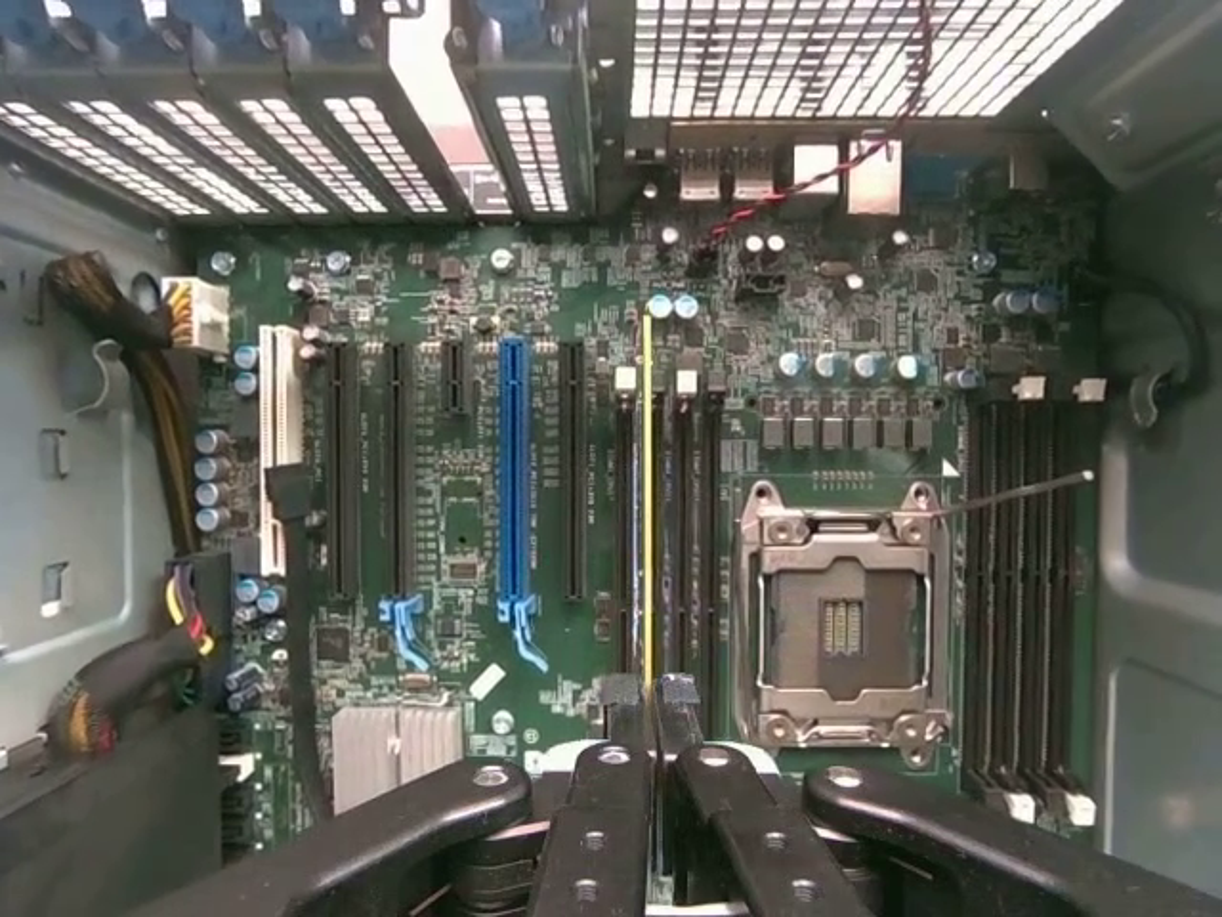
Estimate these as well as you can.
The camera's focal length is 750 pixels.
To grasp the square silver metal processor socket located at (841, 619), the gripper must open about 7.8 cm.
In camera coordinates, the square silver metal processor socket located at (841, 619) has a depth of 26.5 cm.
